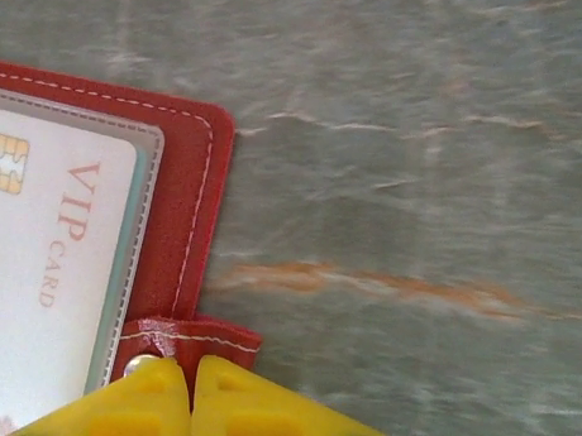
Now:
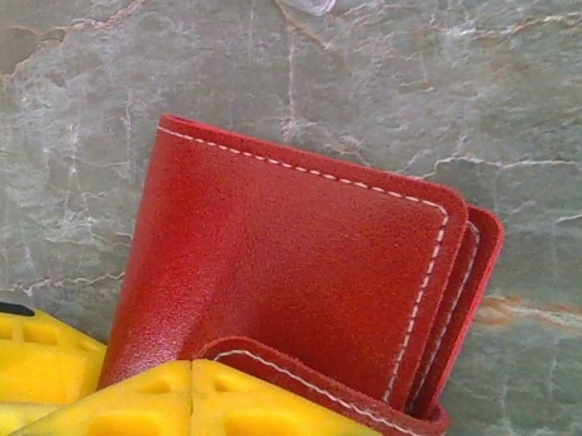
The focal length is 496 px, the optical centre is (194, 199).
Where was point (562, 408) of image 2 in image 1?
[358, 372]
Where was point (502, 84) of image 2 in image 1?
[340, 40]
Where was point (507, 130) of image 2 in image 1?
[339, 90]
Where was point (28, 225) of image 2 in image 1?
out of view
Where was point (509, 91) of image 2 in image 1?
[345, 49]
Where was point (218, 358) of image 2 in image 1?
moved
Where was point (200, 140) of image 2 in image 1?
moved
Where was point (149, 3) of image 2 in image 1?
out of view
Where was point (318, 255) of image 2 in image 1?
moved
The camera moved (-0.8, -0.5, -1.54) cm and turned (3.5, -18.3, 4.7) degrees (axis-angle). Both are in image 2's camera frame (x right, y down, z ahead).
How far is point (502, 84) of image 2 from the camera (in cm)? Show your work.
Match in image 1: (340, 40)
Lens distortion: small
Corrected for the turn = (340, 40) rotated by (-3.5, 18.3, -4.7) degrees = (516, 31)
Disparity in y = 31 - 84 = -53 px
Pixels from centre = 31 - 199 = -168 px
Depth = (focal length · move down - pixels from centre · move ahead) / disparity = (496 · (-0.5) - (-168) · (-1.54)) / (-53) = (-248 - 258.72) / (-53) = -506.72 / (-53) = 9.6 cm
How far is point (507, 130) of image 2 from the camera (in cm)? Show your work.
Match in image 1: (339, 90)
Lens distortion: small
Corrected for the turn = (339, 90) rotated by (-3.5, 18.3, -4.7) degrees = (522, 86)
Disparity in y = 86 - 130 = -44 px
Pixels from centre = 86 - 199 = -113 px
Depth = (focal length · move down - pixels from centre · move ahead) / disparity = (496 · (-0.5) - (-113) · (-1.54)) / (-44) = (-248 - 174.02) / (-44) = -422.02 / (-44) = 9.6 cm
